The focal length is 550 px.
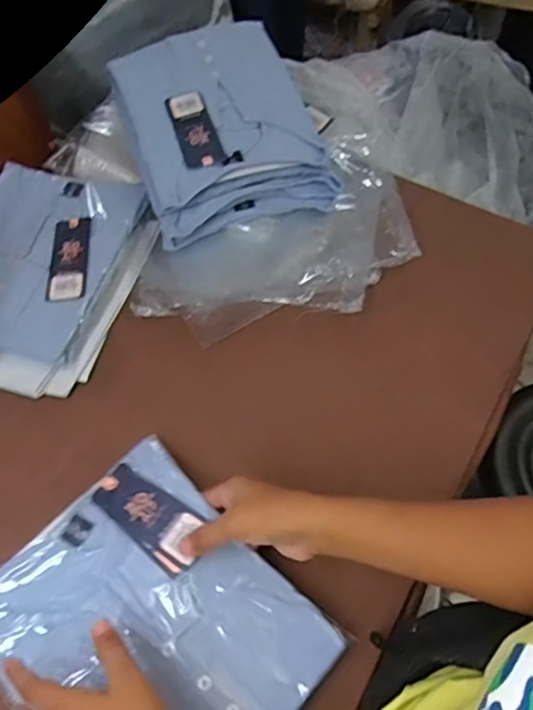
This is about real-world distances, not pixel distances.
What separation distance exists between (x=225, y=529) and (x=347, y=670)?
155 mm

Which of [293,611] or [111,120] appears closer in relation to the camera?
[293,611]

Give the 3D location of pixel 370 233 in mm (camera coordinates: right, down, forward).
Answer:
(124, -145, 663)

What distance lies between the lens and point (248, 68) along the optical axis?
70.8 centimetres

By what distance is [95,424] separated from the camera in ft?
1.905

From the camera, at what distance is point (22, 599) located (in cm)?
46.8

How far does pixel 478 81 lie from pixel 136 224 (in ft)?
1.684

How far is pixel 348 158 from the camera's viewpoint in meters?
0.713

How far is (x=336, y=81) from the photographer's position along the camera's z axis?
841 millimetres

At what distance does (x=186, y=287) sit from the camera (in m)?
0.646

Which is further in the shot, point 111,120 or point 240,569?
point 111,120

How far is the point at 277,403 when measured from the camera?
60.8cm

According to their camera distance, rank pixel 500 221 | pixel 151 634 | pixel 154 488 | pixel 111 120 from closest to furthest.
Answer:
pixel 151 634 → pixel 154 488 → pixel 500 221 → pixel 111 120

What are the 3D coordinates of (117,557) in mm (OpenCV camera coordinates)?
(-127, 173, 473)

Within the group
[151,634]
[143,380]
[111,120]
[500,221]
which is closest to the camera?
[151,634]

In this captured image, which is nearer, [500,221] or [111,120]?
[500,221]

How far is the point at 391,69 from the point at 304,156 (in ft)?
1.025

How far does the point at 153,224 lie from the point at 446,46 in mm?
512

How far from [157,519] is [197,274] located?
29.4 cm

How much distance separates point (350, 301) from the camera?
0.614 metres

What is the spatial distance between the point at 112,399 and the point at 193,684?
286 millimetres

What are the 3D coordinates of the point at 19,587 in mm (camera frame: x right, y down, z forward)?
(-212, 200, 476)

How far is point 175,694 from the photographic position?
41.9cm
